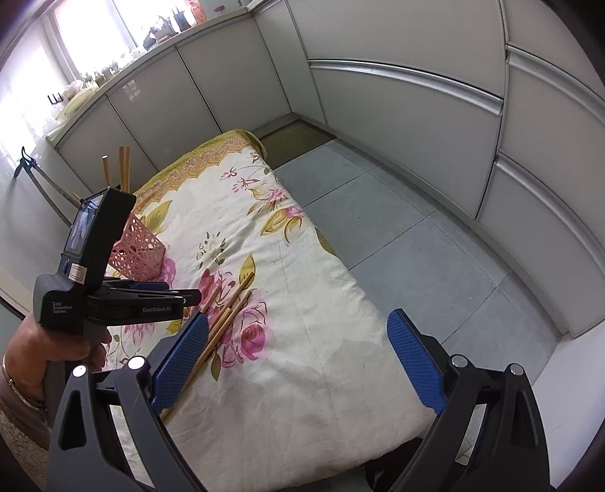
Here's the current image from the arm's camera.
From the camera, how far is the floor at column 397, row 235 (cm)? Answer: Looks like 62.0 cm.
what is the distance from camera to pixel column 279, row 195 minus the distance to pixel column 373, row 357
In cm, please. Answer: Pixel column 279, row 195 sits 17.6 cm further back.
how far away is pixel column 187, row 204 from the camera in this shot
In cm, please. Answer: That's 44.6 cm.
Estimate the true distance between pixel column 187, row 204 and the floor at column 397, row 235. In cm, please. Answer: Somewhere around 54.7 cm.
